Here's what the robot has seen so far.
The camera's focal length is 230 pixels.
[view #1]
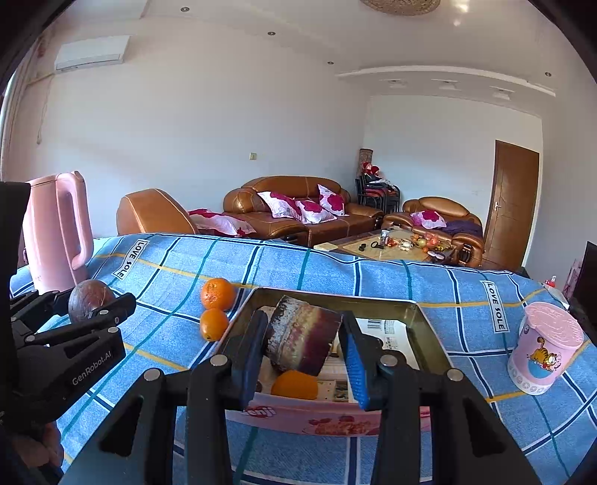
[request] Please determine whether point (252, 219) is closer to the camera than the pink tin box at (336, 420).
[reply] No.
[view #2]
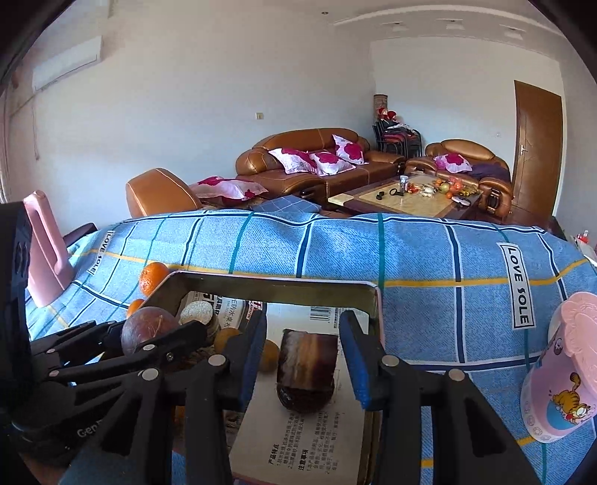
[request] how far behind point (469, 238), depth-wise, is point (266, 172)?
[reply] 6.5 feet.
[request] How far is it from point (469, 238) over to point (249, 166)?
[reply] 7.6 feet.
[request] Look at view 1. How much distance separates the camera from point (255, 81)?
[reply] 7.2 feet.
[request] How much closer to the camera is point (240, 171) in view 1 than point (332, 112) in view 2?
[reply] 1.3 feet.
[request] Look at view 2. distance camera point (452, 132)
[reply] 9.0 feet.
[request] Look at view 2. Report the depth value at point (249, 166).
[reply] 7.2 feet.
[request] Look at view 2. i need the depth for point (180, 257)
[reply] 0.9 feet.
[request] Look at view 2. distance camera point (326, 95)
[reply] 9.0 feet.
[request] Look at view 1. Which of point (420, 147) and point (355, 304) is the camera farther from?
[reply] Point (420, 147).
